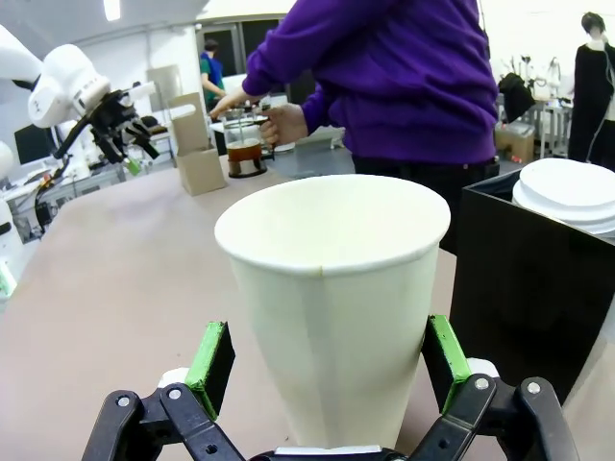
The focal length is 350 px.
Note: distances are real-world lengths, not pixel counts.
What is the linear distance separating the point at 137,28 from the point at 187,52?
1114mm

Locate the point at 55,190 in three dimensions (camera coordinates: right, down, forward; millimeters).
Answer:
(-1634, -314, 1836)

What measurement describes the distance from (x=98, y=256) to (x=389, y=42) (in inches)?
24.04

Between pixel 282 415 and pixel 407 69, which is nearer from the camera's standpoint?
pixel 282 415

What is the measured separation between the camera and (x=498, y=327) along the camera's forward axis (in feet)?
0.665

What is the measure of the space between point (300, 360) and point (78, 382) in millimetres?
279

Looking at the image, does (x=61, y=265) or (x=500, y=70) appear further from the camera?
(x=500, y=70)

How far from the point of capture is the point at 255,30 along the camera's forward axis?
608.0 cm

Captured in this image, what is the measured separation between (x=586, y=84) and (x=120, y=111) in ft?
9.416

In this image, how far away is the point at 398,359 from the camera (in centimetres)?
11.3

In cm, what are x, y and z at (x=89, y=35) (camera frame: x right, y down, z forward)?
(-388.1, -363.4, 459.4)

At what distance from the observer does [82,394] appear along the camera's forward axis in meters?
0.249

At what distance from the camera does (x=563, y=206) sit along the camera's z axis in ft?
0.527

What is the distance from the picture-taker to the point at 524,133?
12.329ft

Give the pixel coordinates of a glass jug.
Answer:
(242, 134)

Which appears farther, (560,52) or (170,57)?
(170,57)

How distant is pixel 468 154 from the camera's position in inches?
22.30

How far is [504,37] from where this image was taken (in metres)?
4.404
